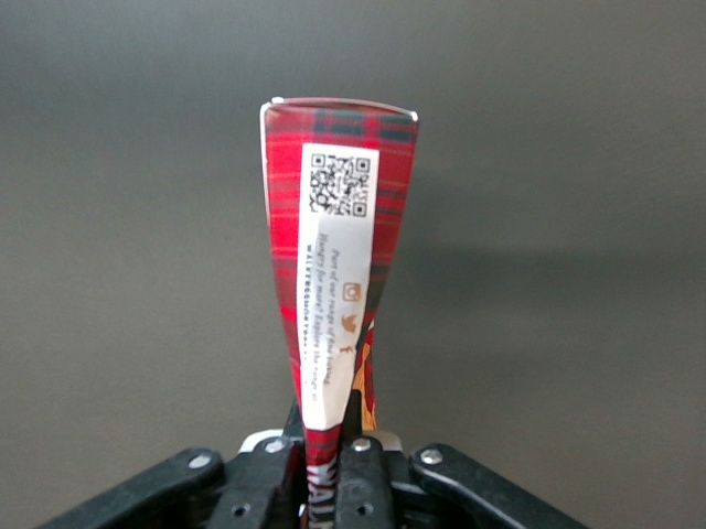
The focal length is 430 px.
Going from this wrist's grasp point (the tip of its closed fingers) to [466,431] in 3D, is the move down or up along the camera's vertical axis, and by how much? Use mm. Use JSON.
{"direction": "down", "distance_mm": 51}

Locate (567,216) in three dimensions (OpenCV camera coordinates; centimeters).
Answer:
(12.8, -3.3, 25.8)

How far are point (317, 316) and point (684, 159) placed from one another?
26.5 centimetres

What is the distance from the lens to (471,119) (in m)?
0.25

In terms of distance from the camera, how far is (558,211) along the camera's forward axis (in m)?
0.26

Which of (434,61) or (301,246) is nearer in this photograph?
(301,246)

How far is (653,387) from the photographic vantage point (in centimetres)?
26.8

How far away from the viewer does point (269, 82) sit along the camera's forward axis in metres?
0.25

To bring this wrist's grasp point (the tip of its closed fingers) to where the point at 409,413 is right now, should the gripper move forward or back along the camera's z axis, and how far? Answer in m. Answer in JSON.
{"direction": "forward", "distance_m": 0.108}

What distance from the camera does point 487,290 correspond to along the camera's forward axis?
26.3 centimetres

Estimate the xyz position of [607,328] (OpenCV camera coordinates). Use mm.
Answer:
(156, 37, 265)

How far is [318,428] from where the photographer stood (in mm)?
112

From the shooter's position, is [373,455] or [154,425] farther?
[154,425]

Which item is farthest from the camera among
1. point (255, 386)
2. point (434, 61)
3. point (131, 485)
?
point (255, 386)

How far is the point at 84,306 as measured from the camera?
0.27 meters

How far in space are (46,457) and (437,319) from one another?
0.882 ft

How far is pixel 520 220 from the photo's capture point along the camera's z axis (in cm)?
25.9

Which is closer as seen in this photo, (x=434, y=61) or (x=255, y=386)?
(x=434, y=61)

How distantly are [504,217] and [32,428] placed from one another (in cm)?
32.9

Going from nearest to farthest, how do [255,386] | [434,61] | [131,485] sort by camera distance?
[131,485] < [434,61] < [255,386]

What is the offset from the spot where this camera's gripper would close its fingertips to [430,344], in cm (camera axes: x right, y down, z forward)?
(5.9, -0.6, 10.4)

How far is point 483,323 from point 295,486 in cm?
18.0

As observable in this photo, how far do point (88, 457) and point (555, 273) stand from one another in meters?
0.32

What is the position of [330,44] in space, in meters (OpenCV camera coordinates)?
(-0.015, -0.133, 0.250)

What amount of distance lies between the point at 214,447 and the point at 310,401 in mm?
200

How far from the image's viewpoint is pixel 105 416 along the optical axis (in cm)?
27.4

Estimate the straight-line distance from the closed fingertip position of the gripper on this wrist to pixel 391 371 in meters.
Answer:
0.11
